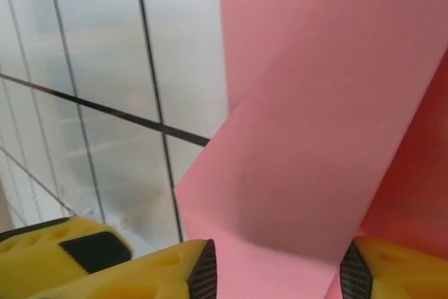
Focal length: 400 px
In the gripper's frame of reference, is the paper at (281, 187) up or down from the jaws' axis, and how much?
Answer:
1.8 centimetres up
